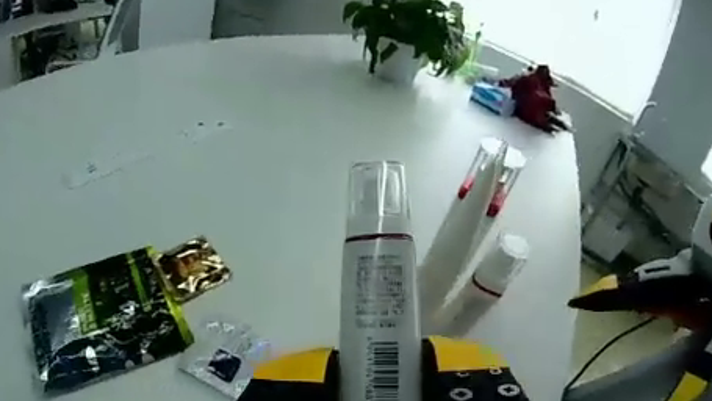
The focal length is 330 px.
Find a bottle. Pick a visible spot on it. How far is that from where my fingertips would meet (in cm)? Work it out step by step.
Where the fingertips would meet: at (353, 318), depth: about 12.4 cm
Bottle: at (376, 304), depth: about 10.7 cm
Ahead = object depth - fingertip depth = 10.7 - 12.4 = -1.7 cm
Right of the fingertips: about 0.8 cm
Down from the fingertips: about -1.2 cm
Straight-line distance = sqrt(ahead^2 + right^2 + down^2) = sqrt((-1.7)^2 + 0.8^2 + (-1.2)^2) = 2.2 cm
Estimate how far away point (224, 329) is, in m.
0.240
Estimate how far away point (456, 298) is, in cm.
25.9
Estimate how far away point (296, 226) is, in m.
0.366
